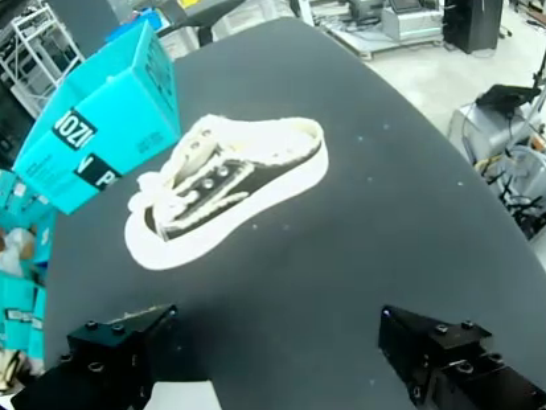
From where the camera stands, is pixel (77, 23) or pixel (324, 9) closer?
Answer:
pixel (77, 23)
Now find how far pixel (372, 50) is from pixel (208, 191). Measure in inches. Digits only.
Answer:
73.7
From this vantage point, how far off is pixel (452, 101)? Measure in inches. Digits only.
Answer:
51.0
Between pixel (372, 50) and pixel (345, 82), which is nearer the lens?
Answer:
pixel (345, 82)
